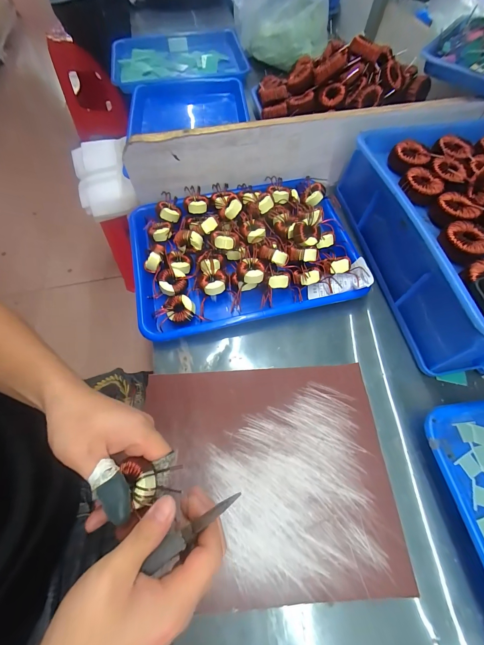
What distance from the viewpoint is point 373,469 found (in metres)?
0.329

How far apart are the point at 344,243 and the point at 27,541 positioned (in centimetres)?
52.5

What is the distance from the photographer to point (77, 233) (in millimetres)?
1304

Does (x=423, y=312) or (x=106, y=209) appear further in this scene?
(x=106, y=209)

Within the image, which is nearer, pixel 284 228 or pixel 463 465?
pixel 463 465

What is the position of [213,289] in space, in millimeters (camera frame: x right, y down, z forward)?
(-40, -48, 389)

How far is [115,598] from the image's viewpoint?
188 millimetres

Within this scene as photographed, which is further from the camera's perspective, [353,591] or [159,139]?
[159,139]

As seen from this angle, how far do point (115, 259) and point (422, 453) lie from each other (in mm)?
1275

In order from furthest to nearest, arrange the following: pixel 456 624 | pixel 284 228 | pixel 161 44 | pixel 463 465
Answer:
pixel 161 44 > pixel 284 228 > pixel 463 465 > pixel 456 624

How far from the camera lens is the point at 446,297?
32.9 cm

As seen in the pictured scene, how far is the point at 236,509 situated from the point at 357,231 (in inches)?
17.30

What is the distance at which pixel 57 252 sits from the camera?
1.317m

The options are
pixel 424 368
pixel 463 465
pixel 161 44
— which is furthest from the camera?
pixel 161 44

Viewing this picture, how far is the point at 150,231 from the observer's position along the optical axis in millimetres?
438

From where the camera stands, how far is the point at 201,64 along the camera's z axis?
0.675 metres

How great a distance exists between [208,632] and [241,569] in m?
0.055

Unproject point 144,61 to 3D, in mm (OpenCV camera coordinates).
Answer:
(-247, -662, 672)

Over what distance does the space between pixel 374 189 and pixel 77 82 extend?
7.265 ft

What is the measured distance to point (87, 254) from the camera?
1281 millimetres

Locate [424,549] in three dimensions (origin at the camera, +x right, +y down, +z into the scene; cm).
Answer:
(18.2, 22.5, 29.3)

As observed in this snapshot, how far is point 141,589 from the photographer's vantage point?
197 millimetres

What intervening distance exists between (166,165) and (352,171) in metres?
0.305
